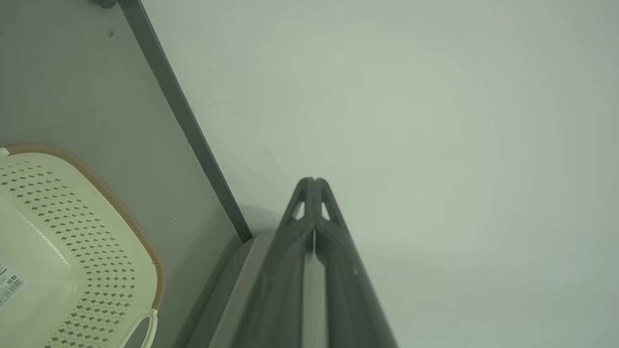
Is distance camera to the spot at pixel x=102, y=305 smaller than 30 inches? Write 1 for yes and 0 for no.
1
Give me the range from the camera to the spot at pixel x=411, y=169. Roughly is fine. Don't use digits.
twenty-five inches
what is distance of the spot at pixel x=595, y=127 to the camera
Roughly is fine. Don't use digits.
twenty inches
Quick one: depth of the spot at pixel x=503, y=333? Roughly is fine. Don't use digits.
thirty-six inches
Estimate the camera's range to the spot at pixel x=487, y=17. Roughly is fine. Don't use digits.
eighteen inches
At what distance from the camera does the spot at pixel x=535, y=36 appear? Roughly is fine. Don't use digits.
eighteen inches
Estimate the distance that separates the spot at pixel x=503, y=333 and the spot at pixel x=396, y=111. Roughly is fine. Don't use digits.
thirty-eight inches
